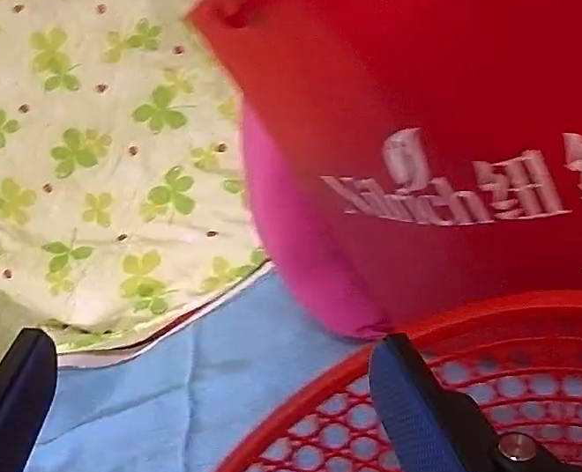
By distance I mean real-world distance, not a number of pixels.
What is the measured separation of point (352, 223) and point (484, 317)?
0.510 feet

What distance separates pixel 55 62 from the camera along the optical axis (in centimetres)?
101.5

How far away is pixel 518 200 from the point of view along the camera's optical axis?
24.1 centimetres

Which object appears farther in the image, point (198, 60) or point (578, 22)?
point (198, 60)

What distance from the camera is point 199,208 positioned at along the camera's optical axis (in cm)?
100.0

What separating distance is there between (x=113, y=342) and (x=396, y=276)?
2.129 feet

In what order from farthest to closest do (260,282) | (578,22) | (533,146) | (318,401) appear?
(260,282)
(318,401)
(533,146)
(578,22)

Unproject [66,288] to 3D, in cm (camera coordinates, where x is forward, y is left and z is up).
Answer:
(97.5, 42.5, -10.6)

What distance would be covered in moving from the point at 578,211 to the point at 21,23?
1125mm

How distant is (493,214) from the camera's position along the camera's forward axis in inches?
10.07

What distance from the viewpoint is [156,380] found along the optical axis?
0.706 metres

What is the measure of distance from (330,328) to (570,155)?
36.5 centimetres

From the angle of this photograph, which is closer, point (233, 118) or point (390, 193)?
point (390, 193)

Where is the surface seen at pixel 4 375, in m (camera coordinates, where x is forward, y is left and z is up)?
(0.089, 0.052, -0.027)

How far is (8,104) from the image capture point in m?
1.026

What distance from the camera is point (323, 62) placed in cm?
25.6

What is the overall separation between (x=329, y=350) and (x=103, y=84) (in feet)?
2.533

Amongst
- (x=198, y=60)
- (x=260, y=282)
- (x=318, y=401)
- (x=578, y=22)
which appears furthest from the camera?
(x=198, y=60)

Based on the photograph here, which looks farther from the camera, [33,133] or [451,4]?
[33,133]

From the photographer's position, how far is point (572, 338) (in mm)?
212

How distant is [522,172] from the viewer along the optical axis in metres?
0.228

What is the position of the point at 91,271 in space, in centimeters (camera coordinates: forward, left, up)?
(98.7, 37.8, -7.2)

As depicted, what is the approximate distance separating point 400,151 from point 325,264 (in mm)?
252
